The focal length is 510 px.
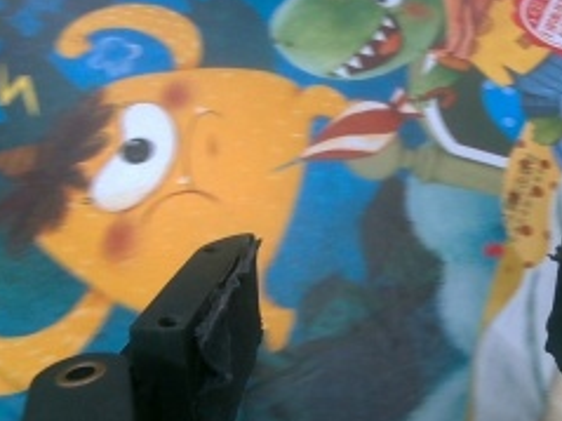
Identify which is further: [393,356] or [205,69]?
[205,69]

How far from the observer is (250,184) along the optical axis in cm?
14.7

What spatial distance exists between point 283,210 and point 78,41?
0.277 feet

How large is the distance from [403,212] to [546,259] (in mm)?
44

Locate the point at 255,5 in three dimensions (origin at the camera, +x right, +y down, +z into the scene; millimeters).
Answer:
(-8, -68, 177)

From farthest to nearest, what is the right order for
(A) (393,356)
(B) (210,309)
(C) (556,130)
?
(C) (556,130) → (A) (393,356) → (B) (210,309)

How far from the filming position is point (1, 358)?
12.6cm

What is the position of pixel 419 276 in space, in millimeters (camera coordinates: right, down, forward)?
(38, 18, 135)

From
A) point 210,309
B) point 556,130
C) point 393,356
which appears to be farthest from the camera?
point 556,130

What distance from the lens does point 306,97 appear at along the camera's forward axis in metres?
0.162

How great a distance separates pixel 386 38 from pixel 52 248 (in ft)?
0.394

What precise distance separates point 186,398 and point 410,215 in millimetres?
93

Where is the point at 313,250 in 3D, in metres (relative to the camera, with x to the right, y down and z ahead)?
(0.009, 0.011, 0.139)

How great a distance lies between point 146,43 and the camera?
16.9 cm

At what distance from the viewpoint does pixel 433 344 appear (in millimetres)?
126

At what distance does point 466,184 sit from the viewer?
0.148 m

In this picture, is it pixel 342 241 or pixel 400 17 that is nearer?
pixel 342 241

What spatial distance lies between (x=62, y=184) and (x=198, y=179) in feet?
0.117

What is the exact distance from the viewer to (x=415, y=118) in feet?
0.522

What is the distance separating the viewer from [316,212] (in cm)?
14.4

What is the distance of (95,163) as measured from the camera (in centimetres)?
15.1

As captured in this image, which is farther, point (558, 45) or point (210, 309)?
point (558, 45)

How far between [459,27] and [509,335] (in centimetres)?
11.0
